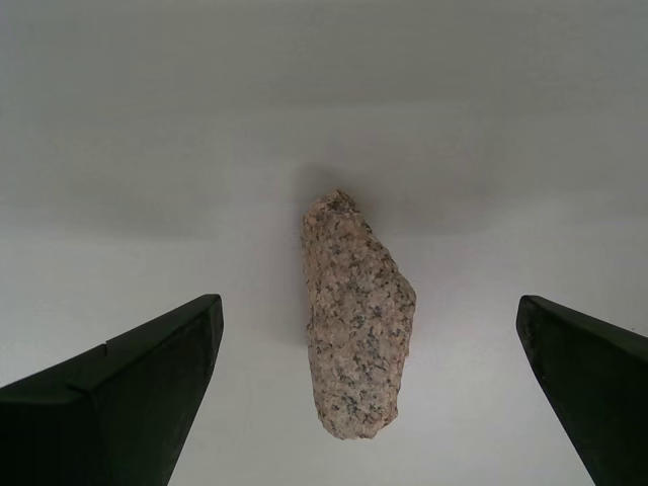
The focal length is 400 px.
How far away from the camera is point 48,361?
150 mm

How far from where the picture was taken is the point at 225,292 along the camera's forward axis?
14.1cm

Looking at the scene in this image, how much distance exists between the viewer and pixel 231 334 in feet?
0.480
